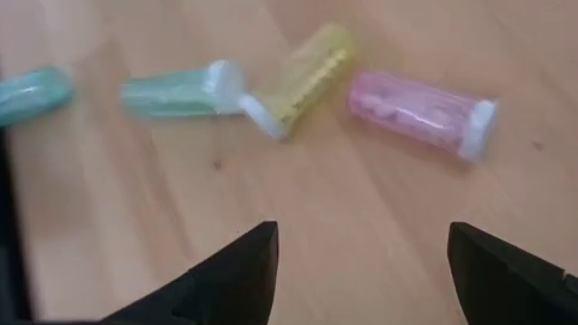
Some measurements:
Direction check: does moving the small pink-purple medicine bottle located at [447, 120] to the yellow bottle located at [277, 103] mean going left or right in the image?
left
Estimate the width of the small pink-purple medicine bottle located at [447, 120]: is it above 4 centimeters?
no
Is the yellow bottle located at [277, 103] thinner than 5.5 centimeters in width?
yes
